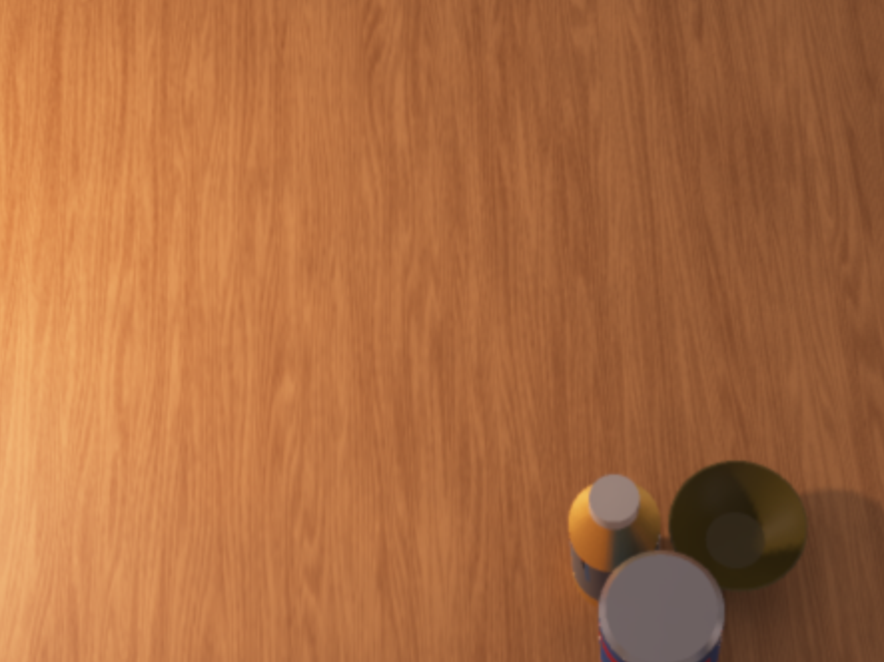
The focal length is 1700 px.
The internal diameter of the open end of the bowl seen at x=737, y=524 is 8.7 cm.
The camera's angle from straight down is 28 degrees.
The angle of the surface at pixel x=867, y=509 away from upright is 90 degrees.
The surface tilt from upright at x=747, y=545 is 90 degrees.
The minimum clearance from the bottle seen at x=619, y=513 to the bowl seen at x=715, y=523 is 0.9 cm.
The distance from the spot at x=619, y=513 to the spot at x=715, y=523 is 14.8 cm.
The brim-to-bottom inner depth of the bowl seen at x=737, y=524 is 2.9 cm.
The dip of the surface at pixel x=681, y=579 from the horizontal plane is 0 degrees.
